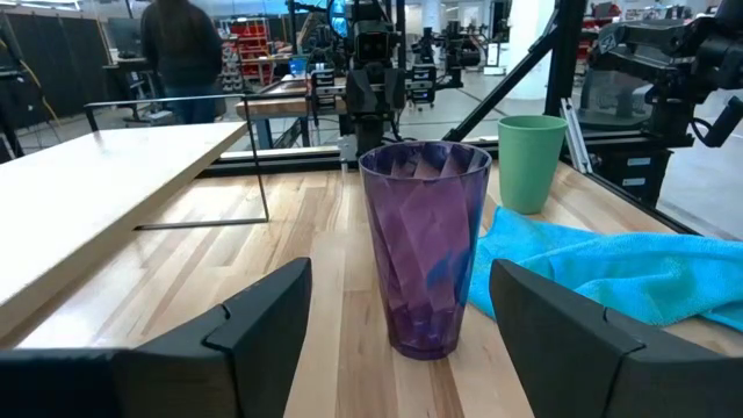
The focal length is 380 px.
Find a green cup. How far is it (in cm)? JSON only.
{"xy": [529, 134], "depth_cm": 46.5}
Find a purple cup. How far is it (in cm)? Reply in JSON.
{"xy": [401, 166], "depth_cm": 29.8}
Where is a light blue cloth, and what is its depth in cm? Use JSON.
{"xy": [662, 276], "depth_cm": 33.1}
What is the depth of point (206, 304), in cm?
38.0
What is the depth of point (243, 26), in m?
3.81
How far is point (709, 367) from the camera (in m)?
0.04
